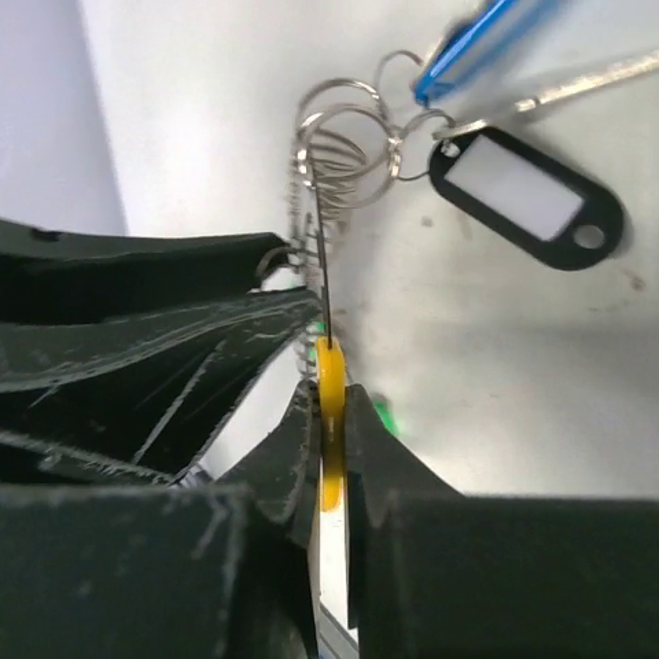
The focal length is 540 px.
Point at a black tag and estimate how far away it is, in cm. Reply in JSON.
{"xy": [548, 209], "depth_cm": 13.2}
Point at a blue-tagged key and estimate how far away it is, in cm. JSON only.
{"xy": [478, 41], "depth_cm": 13.7}
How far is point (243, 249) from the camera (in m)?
0.186
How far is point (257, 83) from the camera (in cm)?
25.8
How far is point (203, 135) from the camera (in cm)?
34.2
